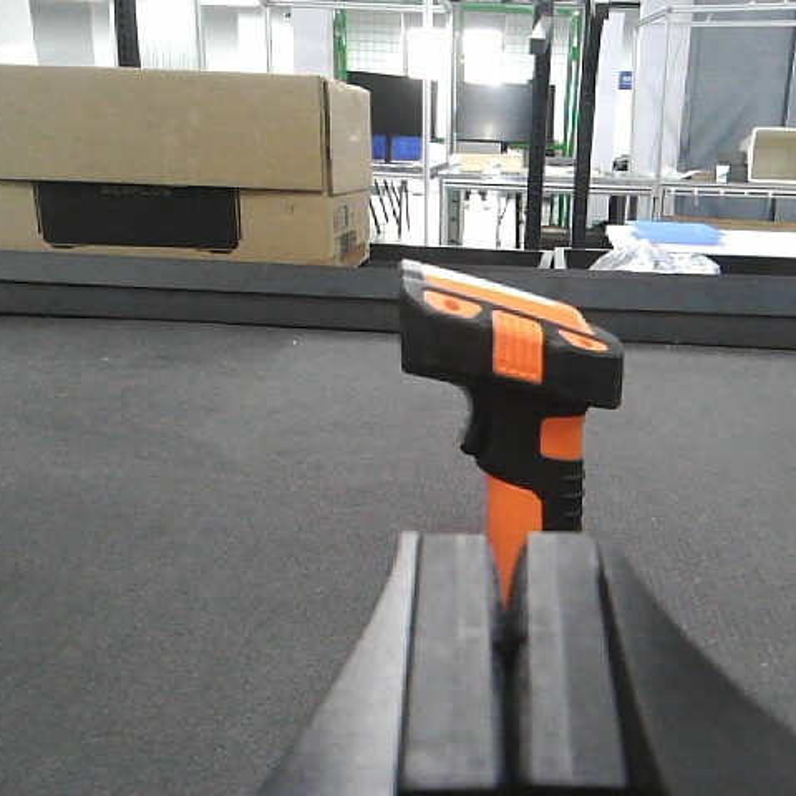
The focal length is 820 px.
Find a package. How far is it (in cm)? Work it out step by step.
Location: (101, 161)
Edge pixels: (167, 255), (175, 72)
Span in pixels = √((175 - 167)² + (255 - 72)²) = 183 px
Actual span ≈ 21.7 cm
Distance = focal length × actual span / span in pixels = 820 × 21.7 / 183 = 97.2 cm
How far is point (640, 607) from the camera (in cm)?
9.9
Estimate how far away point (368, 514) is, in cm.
53.0
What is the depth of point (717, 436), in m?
0.68
